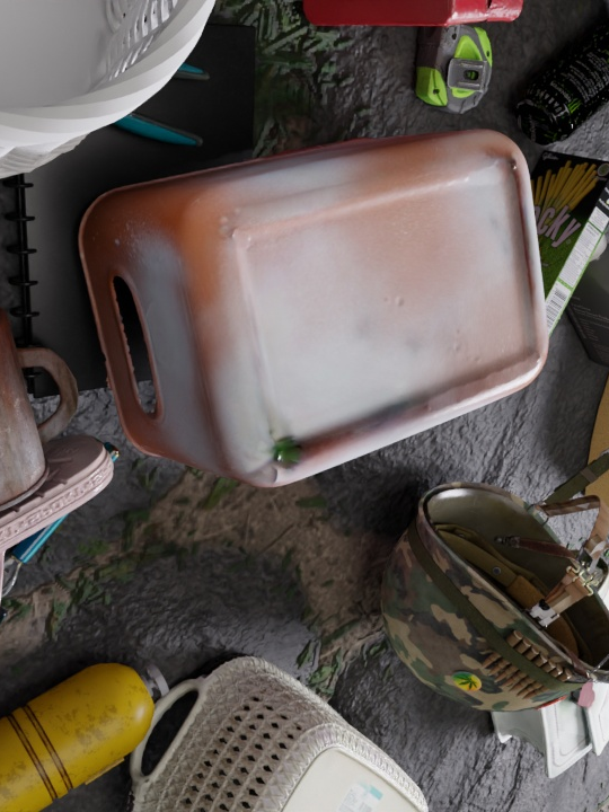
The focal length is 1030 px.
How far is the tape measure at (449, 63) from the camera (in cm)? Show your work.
Opposite edges: (454, 25), (454, 113)
True size: about 6.5 cm
Apparent size = 113 - 25 = 88 px
Depth = focal length * true size / apparent size = 1030 * 6.5 / 88 = 76.1 cm
